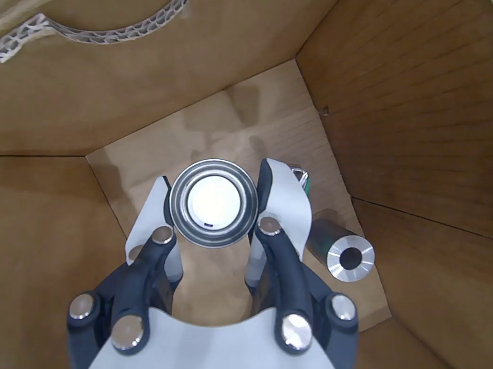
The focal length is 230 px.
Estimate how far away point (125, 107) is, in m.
0.144
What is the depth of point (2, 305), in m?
0.097
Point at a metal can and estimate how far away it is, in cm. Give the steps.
Pixel: (214, 194)
Edge pixels: (213, 158), (213, 247)
Size in pixels = 247 - 158 = 89 px
Actual size ≈ 3.9 cm
Depth = focal length · actual size / size in pixels = 230 · 3.9 / 89 = 10.1 cm
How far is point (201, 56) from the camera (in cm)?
12.1
